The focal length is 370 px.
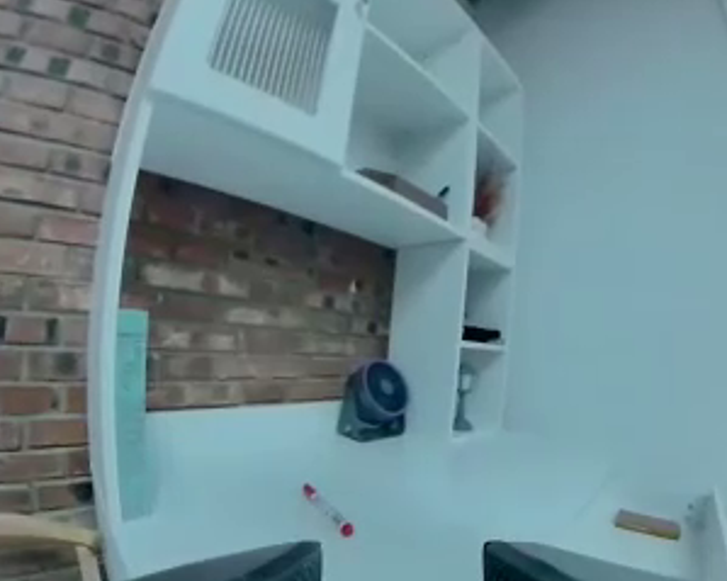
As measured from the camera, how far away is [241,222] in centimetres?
80.6

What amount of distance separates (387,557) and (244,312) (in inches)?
23.74

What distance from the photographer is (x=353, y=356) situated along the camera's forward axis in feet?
3.36

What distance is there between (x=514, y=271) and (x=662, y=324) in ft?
1.51

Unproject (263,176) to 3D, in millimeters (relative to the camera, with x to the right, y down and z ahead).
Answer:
(-172, -200, 636)

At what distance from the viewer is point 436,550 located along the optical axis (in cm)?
35.0

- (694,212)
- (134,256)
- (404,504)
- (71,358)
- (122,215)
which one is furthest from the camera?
(694,212)

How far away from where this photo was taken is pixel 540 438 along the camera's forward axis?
91.8 cm

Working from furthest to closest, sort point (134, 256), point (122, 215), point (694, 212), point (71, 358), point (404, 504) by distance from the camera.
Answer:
point (694, 212) → point (134, 256) → point (71, 358) → point (404, 504) → point (122, 215)

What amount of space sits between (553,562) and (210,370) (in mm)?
779

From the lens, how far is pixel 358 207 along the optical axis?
756 millimetres

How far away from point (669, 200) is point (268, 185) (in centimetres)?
107.9

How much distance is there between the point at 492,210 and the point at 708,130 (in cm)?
73.8

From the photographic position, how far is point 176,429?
617mm

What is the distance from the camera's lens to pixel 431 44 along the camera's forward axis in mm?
1020

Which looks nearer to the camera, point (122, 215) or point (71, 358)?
point (122, 215)

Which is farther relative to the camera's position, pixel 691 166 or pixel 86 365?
pixel 691 166

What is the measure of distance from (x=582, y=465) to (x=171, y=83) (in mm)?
1013

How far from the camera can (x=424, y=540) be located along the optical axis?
0.37 m

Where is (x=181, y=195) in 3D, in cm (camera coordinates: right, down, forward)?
(-36.3, -19.7, 71.5)

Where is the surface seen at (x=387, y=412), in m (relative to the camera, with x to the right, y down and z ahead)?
(0.054, 0.278, 0.807)

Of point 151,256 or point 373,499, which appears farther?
point 151,256

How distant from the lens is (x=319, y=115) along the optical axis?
0.55 m
